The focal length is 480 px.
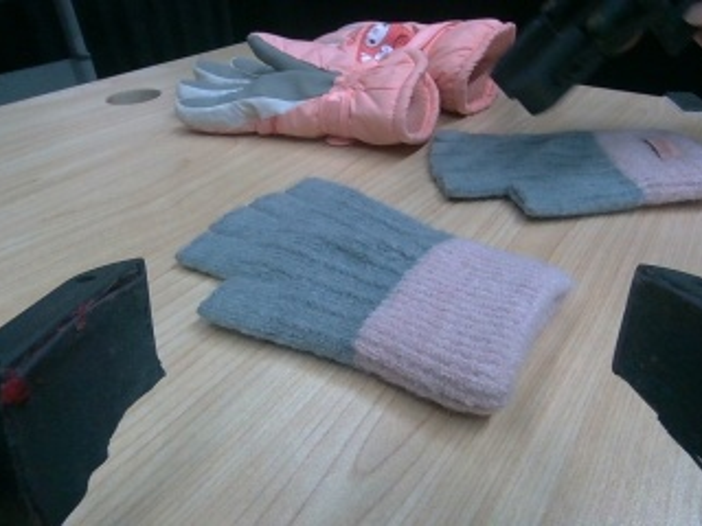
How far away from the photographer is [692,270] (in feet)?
0.695

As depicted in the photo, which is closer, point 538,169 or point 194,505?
point 194,505

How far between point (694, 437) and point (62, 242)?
0.261 meters

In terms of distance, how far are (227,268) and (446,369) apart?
10.6 centimetres

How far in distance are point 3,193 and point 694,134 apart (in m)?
0.461

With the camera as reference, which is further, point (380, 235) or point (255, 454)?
point (380, 235)

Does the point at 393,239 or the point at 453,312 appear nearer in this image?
the point at 453,312

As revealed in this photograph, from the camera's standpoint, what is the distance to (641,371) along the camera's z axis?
0.284 ft

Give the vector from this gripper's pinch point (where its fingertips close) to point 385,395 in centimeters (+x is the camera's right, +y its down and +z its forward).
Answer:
(0.4, 3.8, 4.6)

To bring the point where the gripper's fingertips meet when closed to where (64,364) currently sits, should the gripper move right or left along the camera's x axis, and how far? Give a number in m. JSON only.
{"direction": "left", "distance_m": 0.047}

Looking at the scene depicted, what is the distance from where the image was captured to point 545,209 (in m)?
0.244

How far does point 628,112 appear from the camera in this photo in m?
0.374

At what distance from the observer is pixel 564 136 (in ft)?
1.012

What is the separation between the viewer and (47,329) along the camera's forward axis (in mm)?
63

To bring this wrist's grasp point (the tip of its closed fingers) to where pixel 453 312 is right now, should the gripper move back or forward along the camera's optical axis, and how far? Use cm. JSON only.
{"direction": "forward", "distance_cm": 5.1}

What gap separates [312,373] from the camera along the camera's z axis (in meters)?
0.166

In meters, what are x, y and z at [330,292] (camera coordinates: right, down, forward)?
(-0.008, 0.011, 0.182)

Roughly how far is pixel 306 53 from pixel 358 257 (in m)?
0.221

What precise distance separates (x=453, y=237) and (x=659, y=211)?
0.125 metres

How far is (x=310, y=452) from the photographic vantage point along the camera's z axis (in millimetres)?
141

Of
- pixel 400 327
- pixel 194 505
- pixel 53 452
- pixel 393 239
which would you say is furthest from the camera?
pixel 393 239

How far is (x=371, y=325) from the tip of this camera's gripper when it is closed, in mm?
53

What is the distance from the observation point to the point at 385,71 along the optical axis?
0.311 meters

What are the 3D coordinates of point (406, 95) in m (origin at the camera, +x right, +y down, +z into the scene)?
(0.034, -0.103, 0.292)

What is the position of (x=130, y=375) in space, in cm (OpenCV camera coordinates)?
(-3.8, 1.9, 8.0)

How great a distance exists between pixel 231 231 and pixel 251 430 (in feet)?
0.347

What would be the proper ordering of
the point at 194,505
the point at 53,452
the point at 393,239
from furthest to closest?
the point at 393,239, the point at 194,505, the point at 53,452
